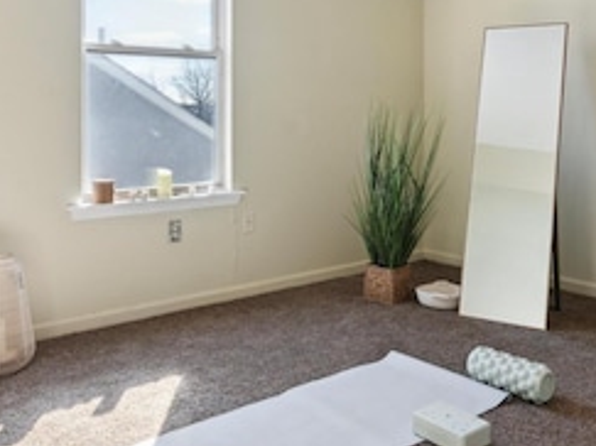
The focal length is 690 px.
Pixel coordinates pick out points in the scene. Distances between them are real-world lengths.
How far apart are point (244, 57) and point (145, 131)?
74cm

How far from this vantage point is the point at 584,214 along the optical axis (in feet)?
13.8

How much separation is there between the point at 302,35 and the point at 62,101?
1584mm

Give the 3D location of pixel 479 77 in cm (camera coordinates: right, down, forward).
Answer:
(127, -103, 466)

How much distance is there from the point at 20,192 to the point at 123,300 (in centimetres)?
80

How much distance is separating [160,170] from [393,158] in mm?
1465

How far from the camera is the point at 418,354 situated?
3.37 metres

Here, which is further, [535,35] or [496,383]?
[535,35]

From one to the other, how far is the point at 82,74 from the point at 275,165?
132 centimetres

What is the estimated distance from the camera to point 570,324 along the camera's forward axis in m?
3.77

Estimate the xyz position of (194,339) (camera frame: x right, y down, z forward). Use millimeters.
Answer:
(-494, 538, 3558)

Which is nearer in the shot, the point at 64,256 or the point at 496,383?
the point at 496,383

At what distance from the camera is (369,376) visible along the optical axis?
122 inches

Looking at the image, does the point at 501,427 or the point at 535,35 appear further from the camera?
the point at 535,35

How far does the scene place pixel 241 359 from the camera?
3.31m

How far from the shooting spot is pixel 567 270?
4.39 m

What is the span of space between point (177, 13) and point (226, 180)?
1.01 m

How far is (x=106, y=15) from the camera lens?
3.57m

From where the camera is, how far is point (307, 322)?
3.82 metres

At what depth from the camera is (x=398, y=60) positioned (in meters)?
4.86

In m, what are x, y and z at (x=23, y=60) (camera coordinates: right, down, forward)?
(-1.31, -0.80, 3.29)
